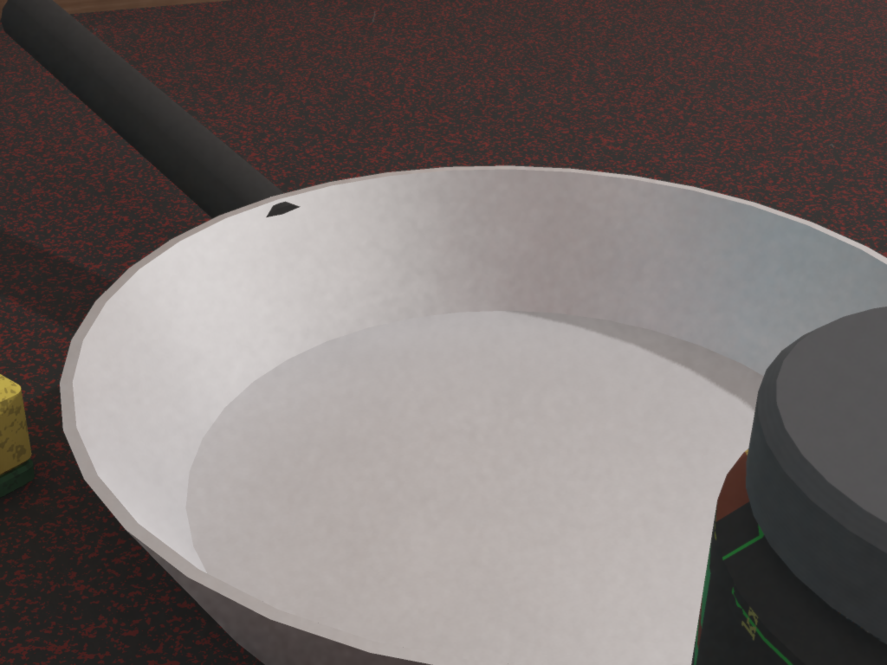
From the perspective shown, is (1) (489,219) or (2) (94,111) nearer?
(1) (489,219)

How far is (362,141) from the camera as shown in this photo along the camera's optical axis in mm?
581

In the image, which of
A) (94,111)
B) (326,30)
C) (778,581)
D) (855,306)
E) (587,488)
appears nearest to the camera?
(778,581)

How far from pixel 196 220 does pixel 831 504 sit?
39.0 cm

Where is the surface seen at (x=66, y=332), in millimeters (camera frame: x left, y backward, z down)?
(123, -427, 0)

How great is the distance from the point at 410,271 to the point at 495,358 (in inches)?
1.78

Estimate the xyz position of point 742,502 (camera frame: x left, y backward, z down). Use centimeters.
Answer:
(-3.9, -17.2, 2.2)

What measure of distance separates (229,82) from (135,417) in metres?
0.34

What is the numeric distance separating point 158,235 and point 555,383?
0.18m

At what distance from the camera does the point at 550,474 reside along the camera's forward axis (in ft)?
1.18

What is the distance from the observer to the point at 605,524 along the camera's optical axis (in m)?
0.34

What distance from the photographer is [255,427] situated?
1.230 feet

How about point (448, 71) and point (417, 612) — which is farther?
point (448, 71)

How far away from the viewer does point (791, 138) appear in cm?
59.6

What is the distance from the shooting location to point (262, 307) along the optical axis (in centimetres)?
40.4

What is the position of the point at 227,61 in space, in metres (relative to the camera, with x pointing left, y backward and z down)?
(0.111, -0.673, -0.139)

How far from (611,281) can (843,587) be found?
0.960 feet

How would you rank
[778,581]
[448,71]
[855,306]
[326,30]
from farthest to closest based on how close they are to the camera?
[326,30]
[448,71]
[855,306]
[778,581]

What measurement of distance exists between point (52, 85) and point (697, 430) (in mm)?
396

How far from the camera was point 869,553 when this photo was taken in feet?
0.47

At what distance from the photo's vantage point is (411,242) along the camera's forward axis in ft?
1.42

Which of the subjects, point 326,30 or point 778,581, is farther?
point 326,30

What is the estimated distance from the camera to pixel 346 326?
0.42 metres
